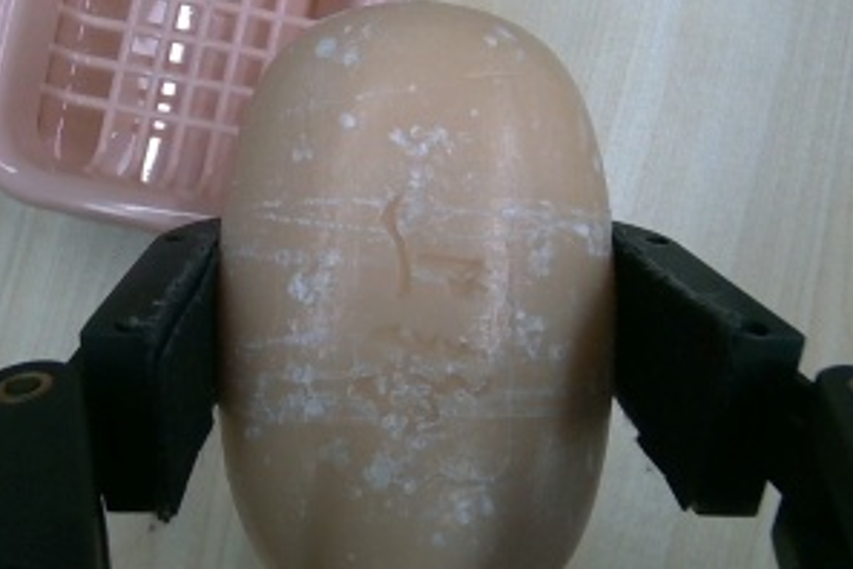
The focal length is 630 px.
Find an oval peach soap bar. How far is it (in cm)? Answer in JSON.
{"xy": [417, 308], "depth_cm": 7.2}
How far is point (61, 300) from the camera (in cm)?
16.4
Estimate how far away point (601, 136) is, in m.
0.167
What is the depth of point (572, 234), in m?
0.078
